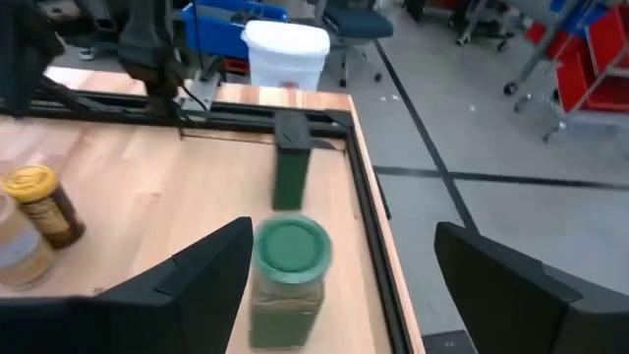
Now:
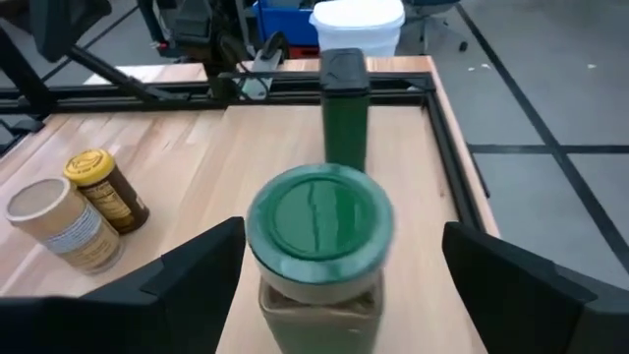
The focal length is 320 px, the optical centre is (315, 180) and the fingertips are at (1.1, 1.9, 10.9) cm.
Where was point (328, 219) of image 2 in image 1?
[297, 248]
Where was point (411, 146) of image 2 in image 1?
[333, 178]
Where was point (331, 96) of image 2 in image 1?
[284, 153]
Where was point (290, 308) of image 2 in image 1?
[271, 301]
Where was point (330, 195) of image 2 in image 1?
[297, 234]
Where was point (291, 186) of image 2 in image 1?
[274, 228]
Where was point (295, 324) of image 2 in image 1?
[269, 311]
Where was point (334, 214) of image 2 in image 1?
[300, 246]
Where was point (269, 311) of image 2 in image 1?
[258, 303]
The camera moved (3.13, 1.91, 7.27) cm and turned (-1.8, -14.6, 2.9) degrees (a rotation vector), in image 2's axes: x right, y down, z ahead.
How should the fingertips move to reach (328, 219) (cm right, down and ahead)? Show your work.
In image 1: (297, 248)
Lens distortion: small
Without the rotation = (297, 248) rotated by (1.8, 14.6, -2.9) degrees = (383, 237)
Disparity in x = 383 - 328 = 55 px
Pixels from centre = 383 - 315 = 68 px
Depth = (focal length × move right - pixels from centre × move ahead) / disparity = (320 × 3.13 - 68 × 7.27) / 55 = (1001.6 - 494.36) / 55 = 507.24 / 55 = 9.2 cm
Right of the camera = (x - centre x) × depth / focal length = (328 - 315) × 9.2 / 320 = 0.4 cm
Down from the camera = (y - centre y) × depth / focal length = (219 - 180) × 9.2 / 320 = 1.1 cm
Offset = (right, down, depth) - fingertips = (0.4, 1.1, 9.2) - (1.1, 1.9, 10.9) = (-0.7, -0.8, -1.7) cm
Would closing now pinch that exact spot? maybe
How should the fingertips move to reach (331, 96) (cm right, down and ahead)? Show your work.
In image 1: (284, 153)
Lens distortion: small
Without the rotation = (284, 153) rotated by (1.8, 14.6, -2.9) degrees = (364, 142)
Disparity in y = 142 - 96 = 46 px
Pixels from centre = 142 - 180 = -38 px
Depth = (focal length × move down - pixels from centre × move ahead) / disparity = (320 × 1.91 - (-38) × 7.27) / 46 = (611.2 - (-276.26)) / 46 = 887.46 / 46 = 19.3 cm
Right of the camera = (x - centre x) × depth / focal length = (331 - 315) × 19.3 / 320 = 1.0 cm
Down from the camera = (y - centre y) × depth / focal length = (96 - 180) × 19.3 / 320 = -5.1 cm
Offset = (right, down, depth) - fingertips = (1.0, -5.1, 19.3) - (1.1, 1.9, 10.9) = (-0.1, -7.0, 8.4) cm
Would closing now pinch that exact spot? no
